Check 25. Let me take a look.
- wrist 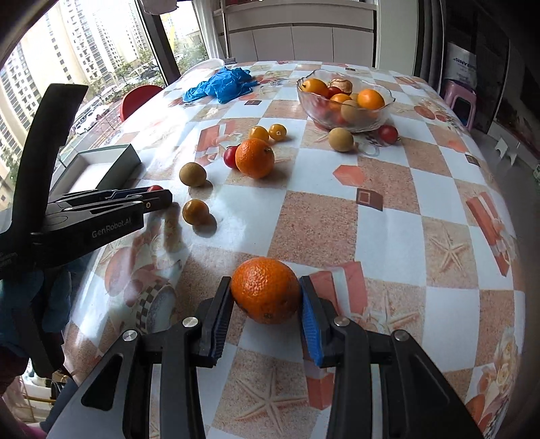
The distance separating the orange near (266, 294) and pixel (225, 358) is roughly six centimetres.
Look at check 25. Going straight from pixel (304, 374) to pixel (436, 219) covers seventeen centimetres.
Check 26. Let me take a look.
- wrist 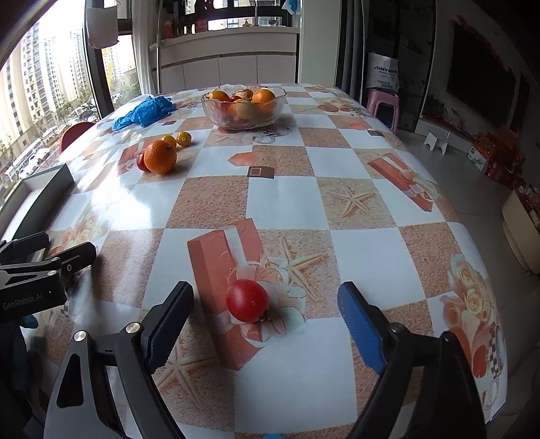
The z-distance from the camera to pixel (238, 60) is one hundred twelve centimetres.
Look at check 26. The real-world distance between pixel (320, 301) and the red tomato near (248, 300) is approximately five centimetres.
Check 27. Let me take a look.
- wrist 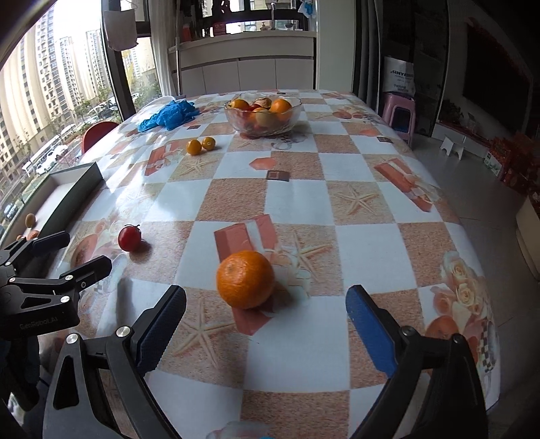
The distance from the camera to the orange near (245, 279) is eleven centimetres.
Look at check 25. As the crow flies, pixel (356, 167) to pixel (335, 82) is fifteen centimetres.
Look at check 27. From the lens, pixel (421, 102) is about one hundred twenty-nine centimetres away.
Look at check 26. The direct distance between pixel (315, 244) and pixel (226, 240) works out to six centimetres.
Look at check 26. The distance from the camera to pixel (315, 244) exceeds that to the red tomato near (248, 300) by five centimetres.
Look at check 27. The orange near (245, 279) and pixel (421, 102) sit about two hundred thirty-two centimetres from each other.
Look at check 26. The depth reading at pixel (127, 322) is ten centimetres.
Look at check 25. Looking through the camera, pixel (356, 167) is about eighteen centimetres away.
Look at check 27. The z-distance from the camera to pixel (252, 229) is seventeen centimetres.
